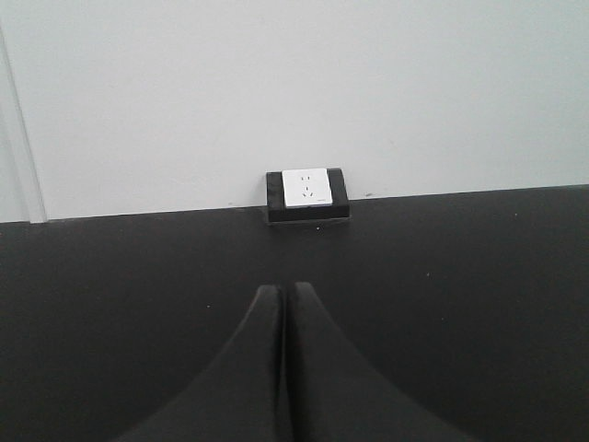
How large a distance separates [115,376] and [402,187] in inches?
24.77

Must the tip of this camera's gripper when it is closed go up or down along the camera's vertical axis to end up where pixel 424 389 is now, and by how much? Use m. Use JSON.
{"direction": "down", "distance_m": 0.144}

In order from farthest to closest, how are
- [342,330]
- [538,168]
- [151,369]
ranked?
[538,168] → [342,330] → [151,369]

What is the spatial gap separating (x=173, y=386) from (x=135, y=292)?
0.194 meters

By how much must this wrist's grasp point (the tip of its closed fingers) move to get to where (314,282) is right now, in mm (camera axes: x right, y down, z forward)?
(39, 80, 488)

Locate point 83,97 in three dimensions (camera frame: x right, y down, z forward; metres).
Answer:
(-0.349, -0.179, 0.789)

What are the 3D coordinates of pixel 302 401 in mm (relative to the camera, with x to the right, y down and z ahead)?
(3, 34, 78)

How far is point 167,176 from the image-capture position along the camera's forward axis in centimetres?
85.3

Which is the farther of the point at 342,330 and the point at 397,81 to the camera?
the point at 397,81

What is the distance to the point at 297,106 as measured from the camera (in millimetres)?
824

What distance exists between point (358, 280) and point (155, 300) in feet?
0.874

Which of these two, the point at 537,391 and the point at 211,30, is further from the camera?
the point at 211,30

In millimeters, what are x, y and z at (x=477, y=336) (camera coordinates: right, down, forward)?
(205, 145, 488)

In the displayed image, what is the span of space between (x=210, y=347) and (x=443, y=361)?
0.789 feet

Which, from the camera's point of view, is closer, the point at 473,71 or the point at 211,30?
the point at 211,30

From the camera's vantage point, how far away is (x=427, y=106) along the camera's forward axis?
841mm

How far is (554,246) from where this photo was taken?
2.213 feet

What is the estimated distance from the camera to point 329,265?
2.127ft

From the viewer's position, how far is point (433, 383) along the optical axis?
42.8 centimetres

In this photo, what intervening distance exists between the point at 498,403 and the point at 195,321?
324 millimetres

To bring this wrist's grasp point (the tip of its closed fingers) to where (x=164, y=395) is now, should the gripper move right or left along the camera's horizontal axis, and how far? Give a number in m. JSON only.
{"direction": "left", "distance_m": 0.114}

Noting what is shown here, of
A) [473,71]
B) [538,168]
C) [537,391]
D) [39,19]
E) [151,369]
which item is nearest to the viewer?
[537,391]

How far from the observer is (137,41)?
0.762m

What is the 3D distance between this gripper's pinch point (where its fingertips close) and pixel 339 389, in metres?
0.051

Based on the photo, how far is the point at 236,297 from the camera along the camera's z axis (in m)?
0.580

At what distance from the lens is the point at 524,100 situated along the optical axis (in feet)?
2.789

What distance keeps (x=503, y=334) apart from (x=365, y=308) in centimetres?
14.9
